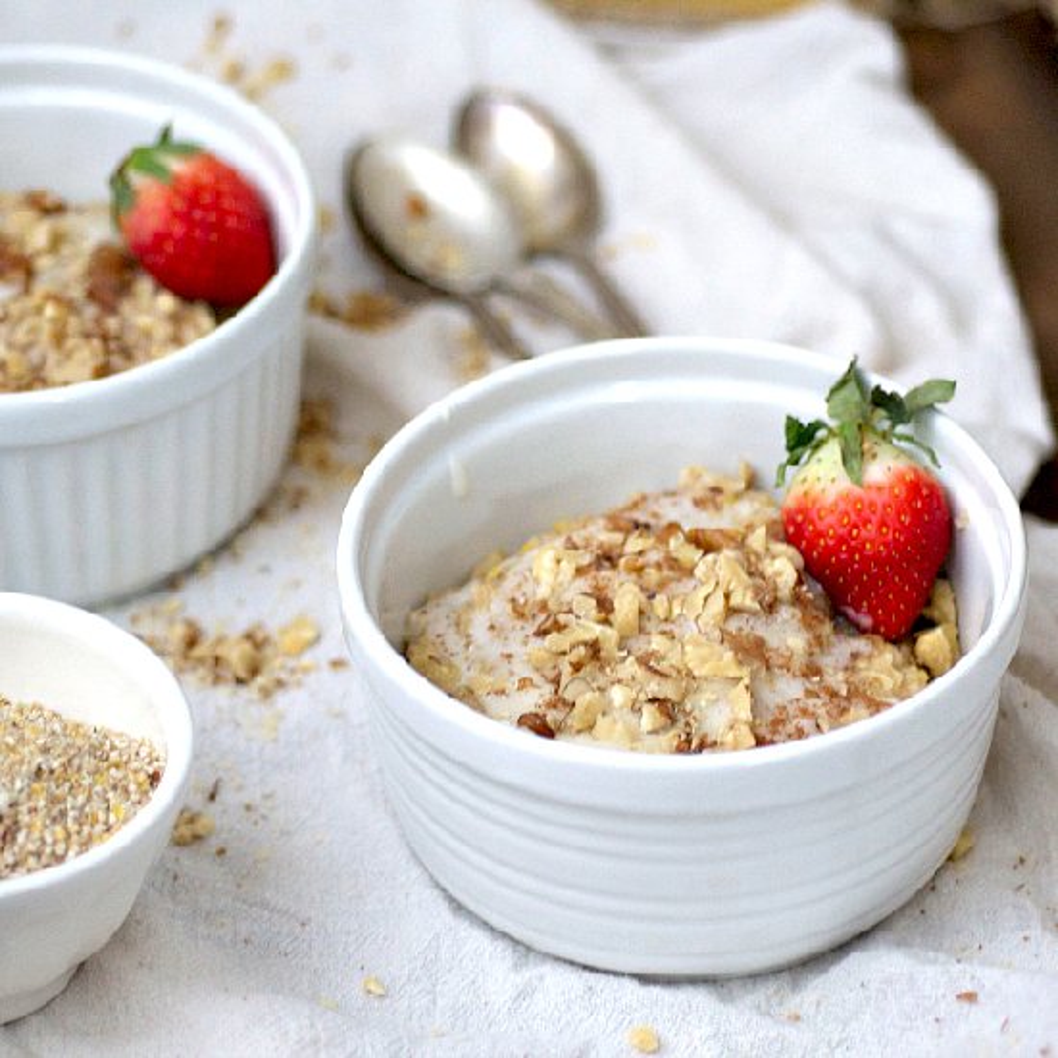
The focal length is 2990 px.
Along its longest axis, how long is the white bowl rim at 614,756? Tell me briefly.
3.9 inches, roughly.

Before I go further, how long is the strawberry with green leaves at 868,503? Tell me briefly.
Around 1.7 inches, longest side.

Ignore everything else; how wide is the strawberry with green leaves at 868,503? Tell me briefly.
Probably around 1.0 inches.

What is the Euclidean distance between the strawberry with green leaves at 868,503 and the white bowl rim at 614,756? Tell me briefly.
~2.8 inches

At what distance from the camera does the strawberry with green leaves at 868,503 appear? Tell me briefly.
I'd say 18.4 inches.

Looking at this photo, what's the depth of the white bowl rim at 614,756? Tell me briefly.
Roughly 16.7 inches.

